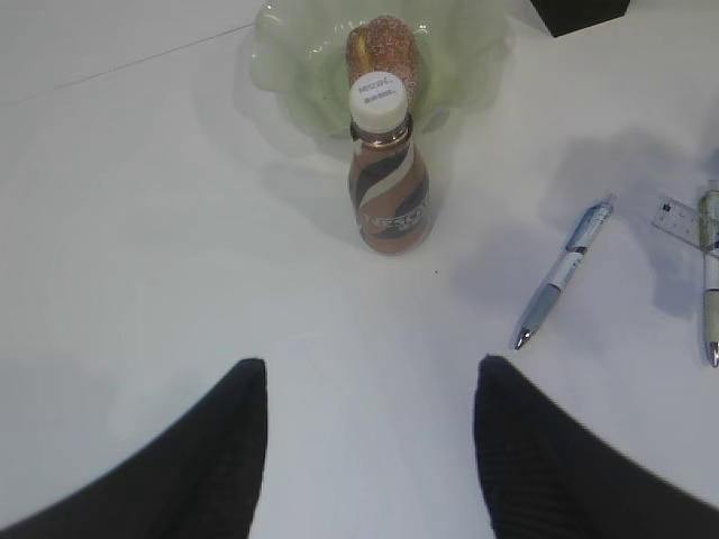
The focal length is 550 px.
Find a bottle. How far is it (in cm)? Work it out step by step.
Pixel: (388, 171)
Endpoints: (352, 162), (422, 162)
Apparent size = 422 - 352 = 70 px
Actual size ≈ 4.7 cm
Depth = focal length * actual size / apparent size = 550 * 4.7 / 70 = 36.9 cm
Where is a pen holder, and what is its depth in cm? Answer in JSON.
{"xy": [570, 19], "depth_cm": 49.8}
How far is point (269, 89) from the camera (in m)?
0.460
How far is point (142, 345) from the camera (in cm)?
43.2
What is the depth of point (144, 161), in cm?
50.6
